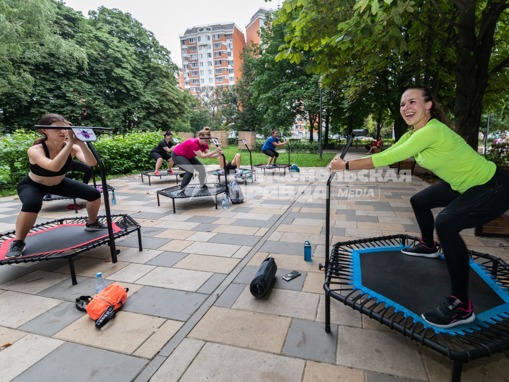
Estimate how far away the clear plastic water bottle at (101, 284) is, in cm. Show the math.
Edges: (97, 272), (97, 293)
Real size ≈ 20.6 cm
Size in the image = 293 - 272 = 21 px
Focal length ≈ 260 px
Depth = focal length * real size / size in the image = 260 * 20.6 / 21 = 255.0 cm
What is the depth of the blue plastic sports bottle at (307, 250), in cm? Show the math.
Edges: (307, 240), (307, 261)
Real size ≈ 25.8 cm
Size in the image = 261 - 240 = 21 px
Depth = focal length * real size / size in the image = 260 * 25.8 / 21 = 319.4 cm
